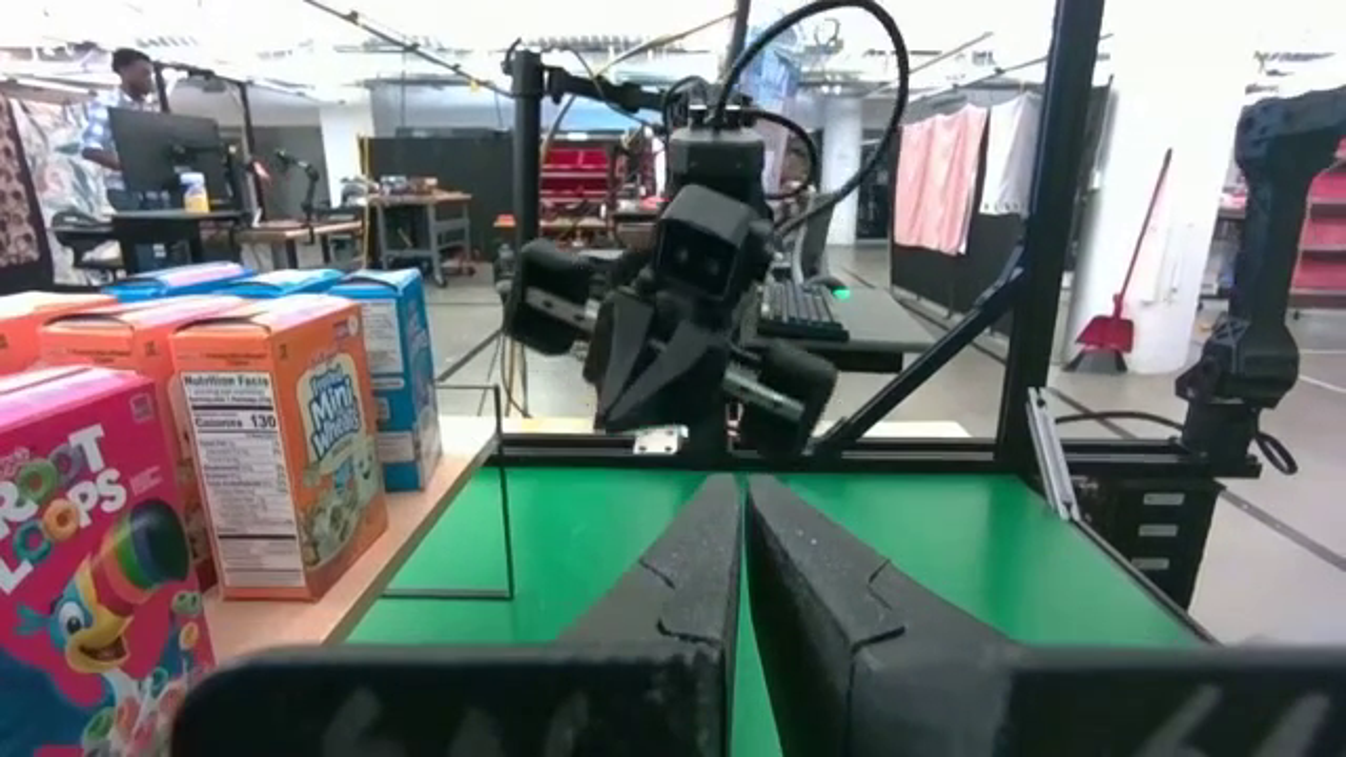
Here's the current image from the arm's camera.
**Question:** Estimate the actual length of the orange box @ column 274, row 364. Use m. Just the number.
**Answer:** 0.132

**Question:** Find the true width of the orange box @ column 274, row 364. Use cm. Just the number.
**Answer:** 8.0

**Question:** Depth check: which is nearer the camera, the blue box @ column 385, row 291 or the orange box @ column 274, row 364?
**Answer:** orange box

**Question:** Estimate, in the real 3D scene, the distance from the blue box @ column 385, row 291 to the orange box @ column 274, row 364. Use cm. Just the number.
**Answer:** 10.3

